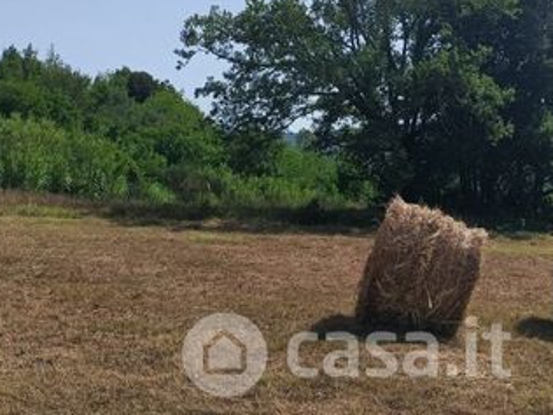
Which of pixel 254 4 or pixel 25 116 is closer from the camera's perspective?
pixel 254 4

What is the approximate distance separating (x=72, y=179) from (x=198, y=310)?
58.9 feet

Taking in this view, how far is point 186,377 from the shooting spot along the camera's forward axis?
565 centimetres

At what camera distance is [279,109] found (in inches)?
827

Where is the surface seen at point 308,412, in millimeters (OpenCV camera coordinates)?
(205, 1238, 5042)

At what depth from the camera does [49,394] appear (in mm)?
5239

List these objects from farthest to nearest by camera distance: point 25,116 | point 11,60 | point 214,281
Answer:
point 11,60 → point 25,116 → point 214,281

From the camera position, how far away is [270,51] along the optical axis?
67.5ft

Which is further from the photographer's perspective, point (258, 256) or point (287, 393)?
point (258, 256)

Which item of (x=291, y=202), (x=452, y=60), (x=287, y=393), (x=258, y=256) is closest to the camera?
(x=287, y=393)

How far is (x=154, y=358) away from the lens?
20.0 feet

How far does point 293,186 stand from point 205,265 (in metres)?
18.4

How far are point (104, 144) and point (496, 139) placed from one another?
14.9 metres

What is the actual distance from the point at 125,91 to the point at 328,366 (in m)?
43.3

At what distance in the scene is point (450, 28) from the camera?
20816 millimetres

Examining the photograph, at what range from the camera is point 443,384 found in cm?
562

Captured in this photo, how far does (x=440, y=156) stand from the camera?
21350mm

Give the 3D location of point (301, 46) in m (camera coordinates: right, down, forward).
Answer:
(0.64, -4.09, 20.27)

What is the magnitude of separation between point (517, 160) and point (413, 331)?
16368 mm

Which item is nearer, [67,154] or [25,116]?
[67,154]

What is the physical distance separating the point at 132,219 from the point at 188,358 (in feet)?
40.3

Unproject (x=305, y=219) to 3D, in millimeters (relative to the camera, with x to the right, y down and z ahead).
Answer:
(730, 291, 20145)

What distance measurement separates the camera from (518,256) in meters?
14.4
